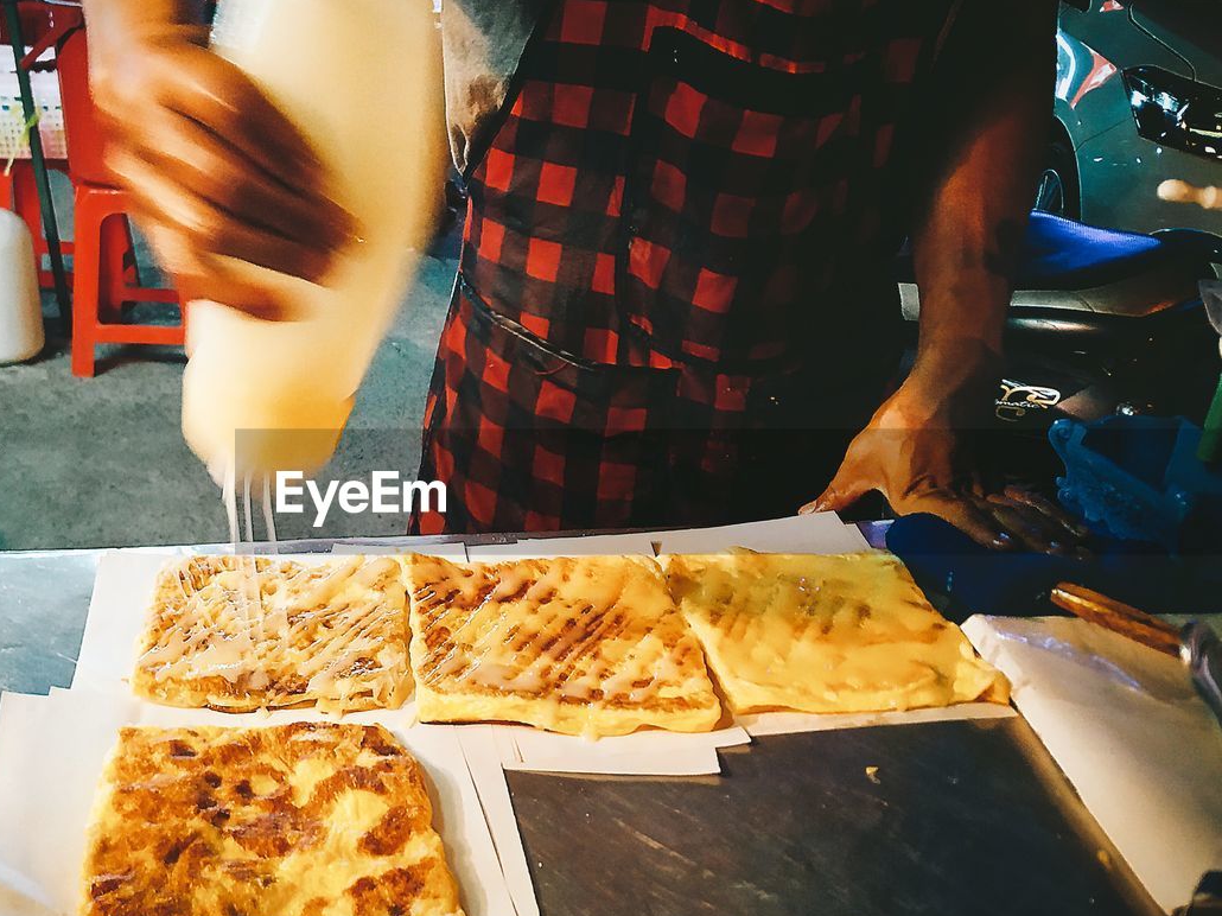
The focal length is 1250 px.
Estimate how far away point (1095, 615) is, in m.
0.604
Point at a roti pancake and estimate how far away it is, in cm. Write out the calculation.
Position in the image: (260, 859)
Opposite edges: (83, 869), (441, 850)
Span in pixels = sqrt((441 - 83)**2 + (869 - 850)**2) = 359 px
True span ~ 14.5 cm
Depth = focal length * true span / span in pixels = 1250 * 14.5 / 359 = 50.5 cm
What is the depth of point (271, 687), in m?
0.573
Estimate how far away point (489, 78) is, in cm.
60.0
